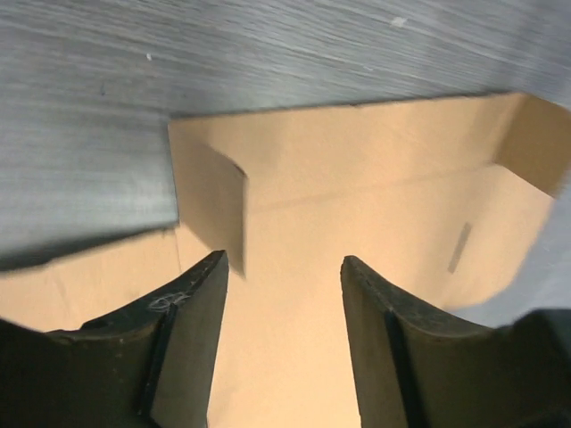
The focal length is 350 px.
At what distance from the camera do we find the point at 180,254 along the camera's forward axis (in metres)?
0.208

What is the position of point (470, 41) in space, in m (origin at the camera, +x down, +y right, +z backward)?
(-0.108, 0.114, -0.214)

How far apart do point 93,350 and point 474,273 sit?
410mm

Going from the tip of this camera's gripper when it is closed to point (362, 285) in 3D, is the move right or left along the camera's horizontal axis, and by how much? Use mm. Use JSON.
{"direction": "right", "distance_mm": 25}

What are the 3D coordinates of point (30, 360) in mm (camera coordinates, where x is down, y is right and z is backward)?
(17, -30, -41)

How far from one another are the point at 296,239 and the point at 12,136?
163 millimetres

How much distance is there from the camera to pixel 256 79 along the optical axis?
0.172m

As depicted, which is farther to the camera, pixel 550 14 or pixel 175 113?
pixel 550 14

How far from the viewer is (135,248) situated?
0.193 m

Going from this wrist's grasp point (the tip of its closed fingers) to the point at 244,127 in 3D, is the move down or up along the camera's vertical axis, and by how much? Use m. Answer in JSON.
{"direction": "up", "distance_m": 0.063}

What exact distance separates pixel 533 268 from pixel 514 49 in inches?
12.86

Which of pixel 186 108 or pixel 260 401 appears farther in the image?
pixel 260 401

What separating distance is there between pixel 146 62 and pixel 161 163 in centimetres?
4.7

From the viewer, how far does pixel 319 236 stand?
24.9cm

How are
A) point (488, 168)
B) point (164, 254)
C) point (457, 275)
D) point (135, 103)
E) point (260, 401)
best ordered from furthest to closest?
point (457, 275), point (260, 401), point (488, 168), point (164, 254), point (135, 103)

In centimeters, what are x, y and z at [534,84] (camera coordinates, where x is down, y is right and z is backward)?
(-9.9, 18.7, -26.0)

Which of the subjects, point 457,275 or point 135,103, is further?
point 457,275

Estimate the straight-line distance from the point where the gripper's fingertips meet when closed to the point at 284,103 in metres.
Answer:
0.084

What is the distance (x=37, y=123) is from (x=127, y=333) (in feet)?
0.415

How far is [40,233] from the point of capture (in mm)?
167

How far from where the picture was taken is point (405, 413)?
73 mm

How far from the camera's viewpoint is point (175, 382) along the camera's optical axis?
3.24 inches

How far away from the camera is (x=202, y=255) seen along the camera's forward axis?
214 millimetres

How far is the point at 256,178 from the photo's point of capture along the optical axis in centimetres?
20.2

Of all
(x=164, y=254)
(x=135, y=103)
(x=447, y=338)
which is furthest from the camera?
(x=164, y=254)

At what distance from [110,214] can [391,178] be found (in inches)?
7.14

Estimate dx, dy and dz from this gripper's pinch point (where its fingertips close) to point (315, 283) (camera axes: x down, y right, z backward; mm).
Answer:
(36, 25, -125)
